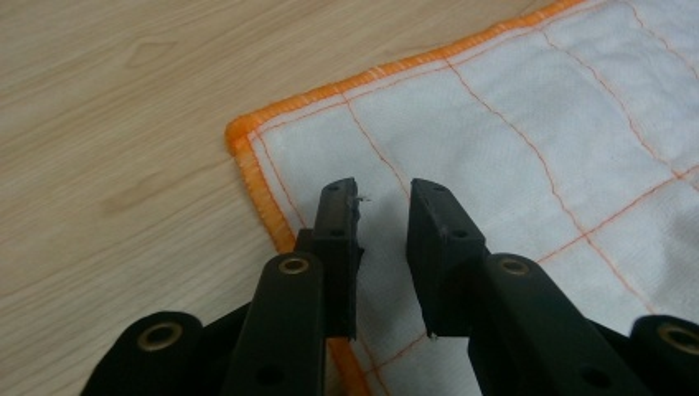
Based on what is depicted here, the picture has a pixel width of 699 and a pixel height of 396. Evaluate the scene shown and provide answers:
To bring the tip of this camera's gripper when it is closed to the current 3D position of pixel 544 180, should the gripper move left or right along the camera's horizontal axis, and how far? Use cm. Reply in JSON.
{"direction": "right", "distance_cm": 5.8}

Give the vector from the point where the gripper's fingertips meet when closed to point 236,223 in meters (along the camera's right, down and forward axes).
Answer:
(-0.046, 0.001, 0.001)

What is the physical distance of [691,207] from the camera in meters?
0.12

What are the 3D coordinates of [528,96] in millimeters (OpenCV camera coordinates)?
(70, -40, 140)

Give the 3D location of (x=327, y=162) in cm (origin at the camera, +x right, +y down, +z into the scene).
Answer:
(-0.8, -1.2, 12.5)

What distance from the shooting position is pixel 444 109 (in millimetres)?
136

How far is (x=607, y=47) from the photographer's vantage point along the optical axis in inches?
6.00

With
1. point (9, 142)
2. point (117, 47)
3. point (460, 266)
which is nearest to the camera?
point (460, 266)

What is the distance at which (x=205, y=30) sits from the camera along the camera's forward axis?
15.2 cm

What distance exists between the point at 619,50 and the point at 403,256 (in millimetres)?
139

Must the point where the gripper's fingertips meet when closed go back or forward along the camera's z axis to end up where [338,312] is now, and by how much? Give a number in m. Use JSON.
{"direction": "back", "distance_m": 0.037}

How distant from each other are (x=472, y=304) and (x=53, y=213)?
0.13 m

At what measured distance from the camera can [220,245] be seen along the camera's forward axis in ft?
0.36

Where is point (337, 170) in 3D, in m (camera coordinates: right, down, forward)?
(-0.004, -0.010, 0.124)

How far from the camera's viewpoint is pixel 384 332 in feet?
0.33

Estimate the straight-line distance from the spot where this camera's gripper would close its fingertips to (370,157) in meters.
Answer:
0.03

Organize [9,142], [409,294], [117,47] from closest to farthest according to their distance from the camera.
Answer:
1. [409,294]
2. [9,142]
3. [117,47]

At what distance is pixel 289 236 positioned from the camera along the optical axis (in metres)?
0.11

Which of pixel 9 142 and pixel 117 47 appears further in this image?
pixel 117 47

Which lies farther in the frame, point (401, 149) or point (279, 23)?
point (279, 23)

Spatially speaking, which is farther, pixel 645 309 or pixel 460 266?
pixel 645 309

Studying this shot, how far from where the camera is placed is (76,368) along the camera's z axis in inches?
3.77

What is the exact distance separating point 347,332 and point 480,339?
27 mm

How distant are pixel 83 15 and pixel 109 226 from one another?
0.345 feet

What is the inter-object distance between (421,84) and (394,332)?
0.09 metres

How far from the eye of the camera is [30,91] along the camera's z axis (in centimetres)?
13.6

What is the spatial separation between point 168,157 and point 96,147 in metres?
0.03
